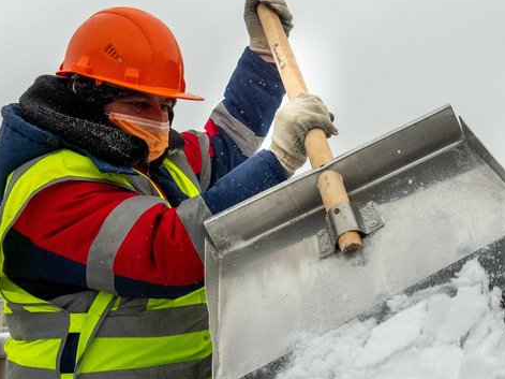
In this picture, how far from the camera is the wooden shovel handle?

172 cm.

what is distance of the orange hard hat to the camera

159 cm.

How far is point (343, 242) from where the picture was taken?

123 cm.

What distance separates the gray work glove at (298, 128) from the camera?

150 cm.

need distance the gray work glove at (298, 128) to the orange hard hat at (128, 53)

39 cm.

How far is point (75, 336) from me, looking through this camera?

140 cm.

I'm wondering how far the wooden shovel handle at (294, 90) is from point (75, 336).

69 cm.

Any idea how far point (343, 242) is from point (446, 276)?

18 cm.

